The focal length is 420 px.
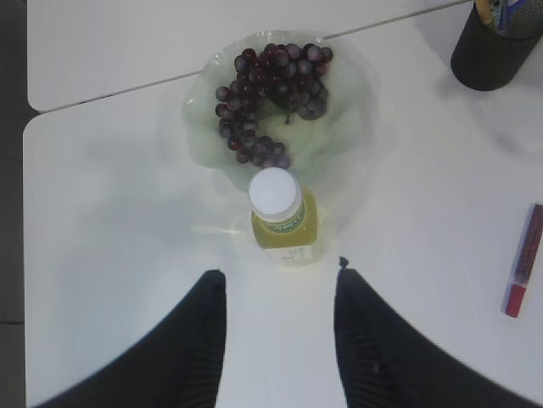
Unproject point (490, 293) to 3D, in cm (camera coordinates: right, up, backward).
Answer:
(24.1, -11.4, -46.4)

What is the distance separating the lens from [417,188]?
0.51 metres

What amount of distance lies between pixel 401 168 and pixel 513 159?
13.0 centimetres

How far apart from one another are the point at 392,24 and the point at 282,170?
0.38 metres

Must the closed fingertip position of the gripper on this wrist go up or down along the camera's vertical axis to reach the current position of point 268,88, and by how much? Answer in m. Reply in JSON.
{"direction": "up", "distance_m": 0.155}

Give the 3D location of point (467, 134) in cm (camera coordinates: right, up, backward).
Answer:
(24.3, 6.9, -52.3)

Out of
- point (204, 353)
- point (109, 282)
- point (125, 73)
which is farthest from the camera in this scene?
point (125, 73)

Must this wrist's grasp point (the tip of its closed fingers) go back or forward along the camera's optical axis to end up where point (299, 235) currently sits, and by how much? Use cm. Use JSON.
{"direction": "forward", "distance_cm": 25.1}

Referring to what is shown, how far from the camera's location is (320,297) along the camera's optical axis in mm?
489

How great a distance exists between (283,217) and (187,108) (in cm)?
27.8

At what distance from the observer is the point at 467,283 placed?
470mm

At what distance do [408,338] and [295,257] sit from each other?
35.4 centimetres

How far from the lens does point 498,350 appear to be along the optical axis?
0.45 metres

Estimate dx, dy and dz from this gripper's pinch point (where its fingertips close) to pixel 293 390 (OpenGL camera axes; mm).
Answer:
(21, -189, -343)

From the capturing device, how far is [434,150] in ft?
1.72

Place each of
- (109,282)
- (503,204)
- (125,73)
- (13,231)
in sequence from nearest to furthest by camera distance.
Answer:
1. (503,204)
2. (109,282)
3. (125,73)
4. (13,231)

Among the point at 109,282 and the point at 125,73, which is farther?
the point at 125,73

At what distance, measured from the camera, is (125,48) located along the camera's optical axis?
0.64 meters

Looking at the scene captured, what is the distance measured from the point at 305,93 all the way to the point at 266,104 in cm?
5.7

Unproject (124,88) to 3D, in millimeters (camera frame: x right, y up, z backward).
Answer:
(-219, 150, -621)

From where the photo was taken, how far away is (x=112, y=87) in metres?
0.62

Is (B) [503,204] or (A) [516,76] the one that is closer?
(B) [503,204]

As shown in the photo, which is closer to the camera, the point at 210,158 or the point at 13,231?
the point at 210,158

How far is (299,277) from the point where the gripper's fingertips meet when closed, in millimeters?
387

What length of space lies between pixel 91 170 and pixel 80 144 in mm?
46

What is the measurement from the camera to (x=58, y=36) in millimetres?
668

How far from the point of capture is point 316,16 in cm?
60.9
